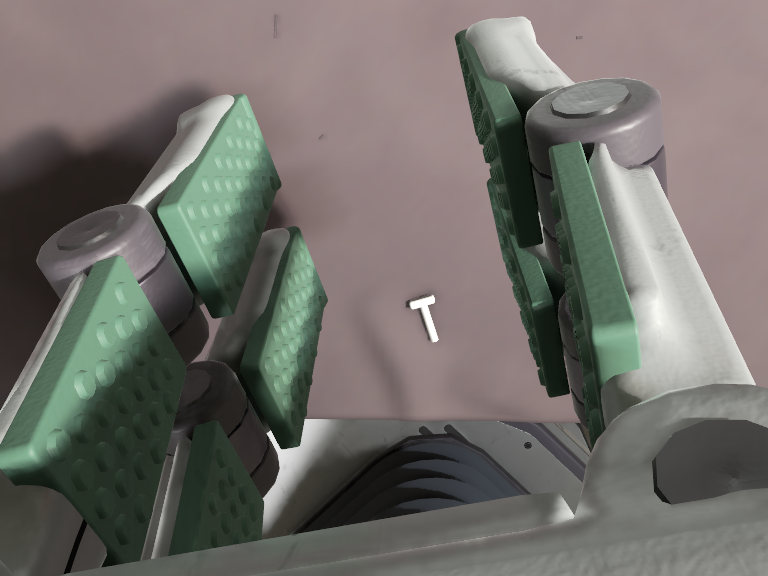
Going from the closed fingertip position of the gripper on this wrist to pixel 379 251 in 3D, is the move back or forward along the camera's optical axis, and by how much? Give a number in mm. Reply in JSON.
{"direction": "forward", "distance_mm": 114}

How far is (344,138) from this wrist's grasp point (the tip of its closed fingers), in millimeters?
113

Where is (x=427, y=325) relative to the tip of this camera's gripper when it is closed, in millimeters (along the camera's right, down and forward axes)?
(15, 25, 116)

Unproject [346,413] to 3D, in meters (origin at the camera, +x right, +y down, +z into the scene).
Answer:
(-0.014, 0.047, 0.259)

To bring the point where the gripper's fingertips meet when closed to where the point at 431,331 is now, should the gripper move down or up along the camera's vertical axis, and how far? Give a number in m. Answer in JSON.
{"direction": "down", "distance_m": 0.027}

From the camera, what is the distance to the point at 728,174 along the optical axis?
0.23m

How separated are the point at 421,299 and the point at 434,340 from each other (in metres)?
0.02

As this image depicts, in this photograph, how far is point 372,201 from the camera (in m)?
0.24

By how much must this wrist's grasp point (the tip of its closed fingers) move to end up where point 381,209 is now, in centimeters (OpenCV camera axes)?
(-0.1, -1.5, 11.0)

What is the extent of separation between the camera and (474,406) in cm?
25.4

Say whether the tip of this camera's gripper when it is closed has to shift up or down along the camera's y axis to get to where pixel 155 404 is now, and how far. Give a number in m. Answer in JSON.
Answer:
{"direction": "down", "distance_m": 0.026}

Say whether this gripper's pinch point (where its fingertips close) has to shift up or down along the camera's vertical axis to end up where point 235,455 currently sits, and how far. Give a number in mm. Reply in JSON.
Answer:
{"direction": "down", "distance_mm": 38}

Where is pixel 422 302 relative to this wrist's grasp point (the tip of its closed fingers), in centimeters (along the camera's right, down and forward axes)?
(1.4, 1.7, 11.4)

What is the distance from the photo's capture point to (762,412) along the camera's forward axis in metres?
0.04

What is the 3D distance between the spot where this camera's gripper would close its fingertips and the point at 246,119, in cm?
3.2

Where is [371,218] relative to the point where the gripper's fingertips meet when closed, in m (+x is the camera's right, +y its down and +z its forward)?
(-0.004, -0.012, 0.111)

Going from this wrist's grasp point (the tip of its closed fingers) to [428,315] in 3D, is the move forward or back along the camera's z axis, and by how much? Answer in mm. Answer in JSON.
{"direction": "forward", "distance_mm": 115}

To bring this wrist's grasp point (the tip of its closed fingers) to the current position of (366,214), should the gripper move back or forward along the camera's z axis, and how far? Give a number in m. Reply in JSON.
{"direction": "forward", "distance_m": 0.111}
